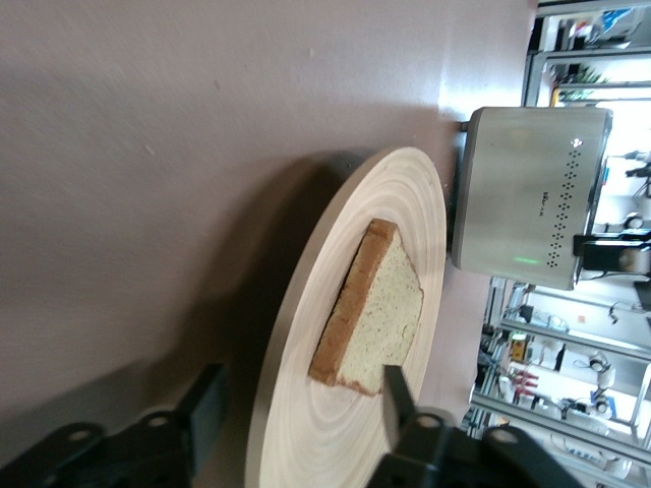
Input: Work out how far the plate at (x=304, y=407) is from the camera's viewpoint.
Output: 232 mm
Input: How far from the camera would you say the toaster at (x=524, y=193) is?
Output: 520 mm
Input: What's the z-distance of the spot at pixel (x=393, y=283) from the camera?
Output: 277 mm
Input: Taking depth into account, what's the distance between the toaster at (x=524, y=193) and the plate at (x=304, y=407)?
Output: 431 mm
Input: Between the spot at pixel (x=182, y=242) and the bread at (x=370, y=310), which is nearer the lens?
Output: the spot at pixel (x=182, y=242)
